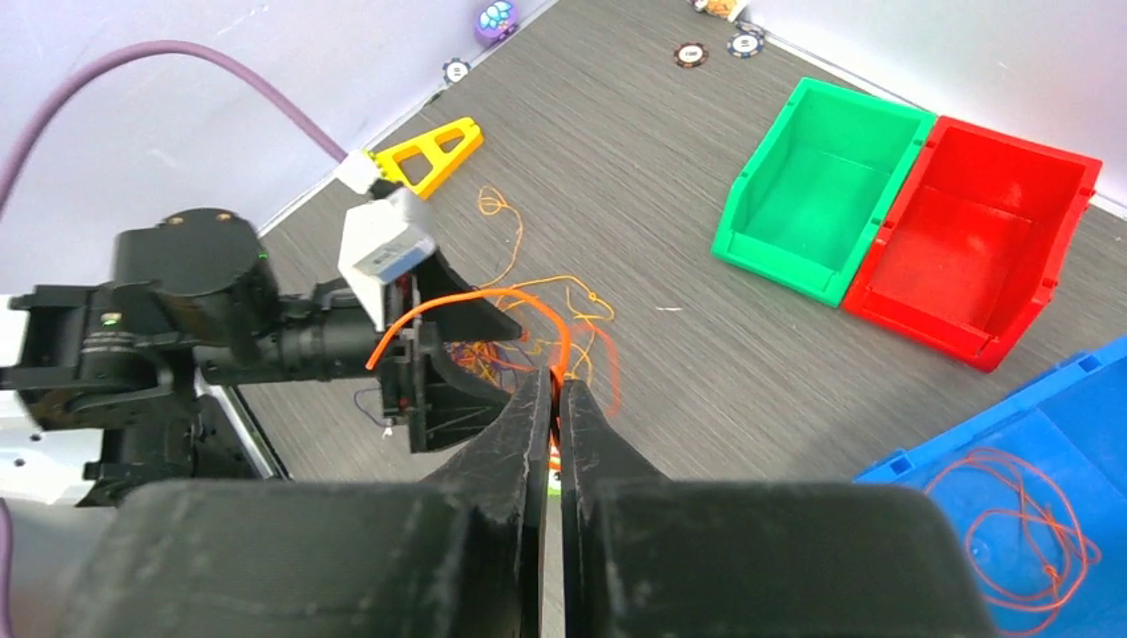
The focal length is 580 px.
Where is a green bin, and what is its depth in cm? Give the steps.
Pixel: (815, 186)
Edge pixels: (769, 277), (865, 95)
Apparent size = √((865 - 769)² + (277 - 95)²) = 206 px
Real size ≈ 18.5 cm
Depth = focal length × real size / apparent size = 580 × 18.5 / 206 = 52.1 cm
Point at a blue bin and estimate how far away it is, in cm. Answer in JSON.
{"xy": [1058, 422], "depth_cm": 43.2}
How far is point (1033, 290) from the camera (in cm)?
41.4
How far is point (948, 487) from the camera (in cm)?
43.4
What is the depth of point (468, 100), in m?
0.721
